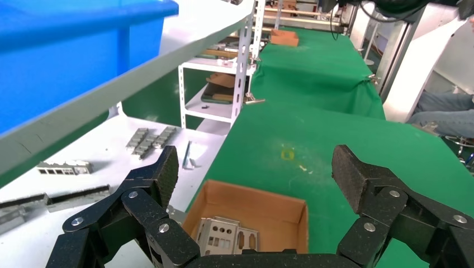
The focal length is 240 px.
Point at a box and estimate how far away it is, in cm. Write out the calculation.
Location: (281, 37)
Edges: (270, 36), (298, 39)
Size in pixels = sqrt((298 - 270)^2 + (39 - 36)^2) = 28 px
Actual size: about 17.8 cm
Distance = focal length * actual size / size in pixels = 240 * 17.8 / 28 = 152.6 cm
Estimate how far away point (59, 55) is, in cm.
14.7
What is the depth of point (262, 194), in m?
0.416
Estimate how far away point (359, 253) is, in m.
0.076
